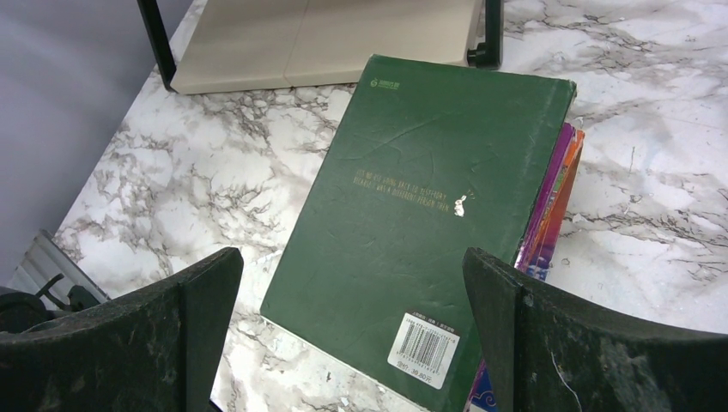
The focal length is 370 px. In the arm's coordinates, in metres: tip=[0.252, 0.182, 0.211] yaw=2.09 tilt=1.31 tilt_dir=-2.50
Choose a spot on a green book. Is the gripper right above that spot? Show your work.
Green book: pixel (426, 188)
Going straight down, the gripper lands at: (419, 292)
Gap right in the image ≈ 0.010 m
Gap up in the image ≈ 0.066 m
Image right, in the arm's axes = (cos(yaw), sin(yaw)) = (cos(2.09), sin(2.09)) = (-0.496, 0.868)
Image up, in the arm's axes = (-sin(yaw), cos(yaw)) = (-0.868, -0.496)
Move = gap right × image right + gap up × image up = 0.010 × (-0.496, 0.868) + 0.066 × (-0.868, -0.496) = (-0.062, -0.024) m
Goal = tip + move = (0.252, 0.182) + (-0.062, -0.024) = (0.190, 0.158) m
Distance to move = √((-0.062)² + (-0.024)²) = 0.066 m
Lined up (within 0.02 m)? 0.066 ≥ 0.02, so no
